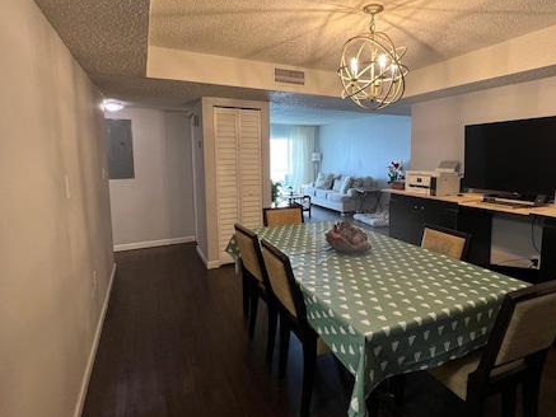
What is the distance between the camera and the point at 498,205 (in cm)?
267

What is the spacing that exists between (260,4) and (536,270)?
3.20 meters

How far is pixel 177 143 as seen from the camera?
522 centimetres

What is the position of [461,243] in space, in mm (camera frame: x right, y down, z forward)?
(1206, 228, 2042)

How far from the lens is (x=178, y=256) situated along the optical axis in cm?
482

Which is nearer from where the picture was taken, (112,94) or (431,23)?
(431,23)

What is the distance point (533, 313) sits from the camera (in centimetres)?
116

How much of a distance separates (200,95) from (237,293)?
2181 mm

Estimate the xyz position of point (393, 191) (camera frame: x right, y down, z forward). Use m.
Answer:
(1.40, -0.21, 3.80)

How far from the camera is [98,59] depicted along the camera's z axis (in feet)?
8.25

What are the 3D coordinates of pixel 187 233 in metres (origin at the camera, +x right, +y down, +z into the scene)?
(-1.36, 0.37, 5.53)

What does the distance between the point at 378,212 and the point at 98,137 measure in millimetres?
5116

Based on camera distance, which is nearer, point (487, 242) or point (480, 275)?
point (480, 275)

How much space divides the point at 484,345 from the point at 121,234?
16.0 ft

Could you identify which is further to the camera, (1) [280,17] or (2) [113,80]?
(2) [113,80]

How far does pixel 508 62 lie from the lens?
2483mm

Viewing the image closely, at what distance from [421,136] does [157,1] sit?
3257 millimetres

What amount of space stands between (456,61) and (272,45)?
70.1 inches

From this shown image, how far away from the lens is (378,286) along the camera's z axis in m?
1.60

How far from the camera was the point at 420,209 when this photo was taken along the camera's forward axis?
11.3 ft

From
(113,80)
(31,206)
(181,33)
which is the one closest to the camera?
(31,206)

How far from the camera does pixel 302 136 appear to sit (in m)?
9.52

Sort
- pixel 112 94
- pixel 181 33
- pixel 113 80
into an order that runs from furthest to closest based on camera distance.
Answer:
pixel 112 94, pixel 113 80, pixel 181 33
